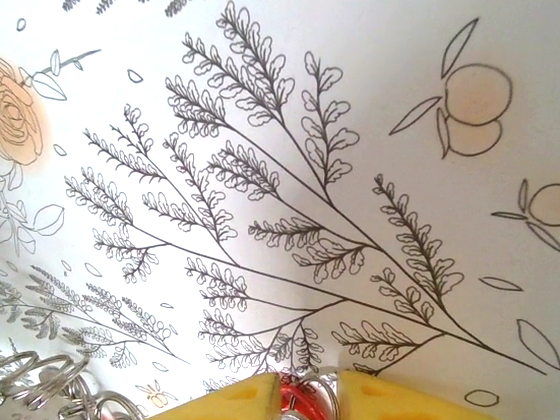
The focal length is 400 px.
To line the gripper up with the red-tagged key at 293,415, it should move 0.2 inches to the left and 0.4 inches down.
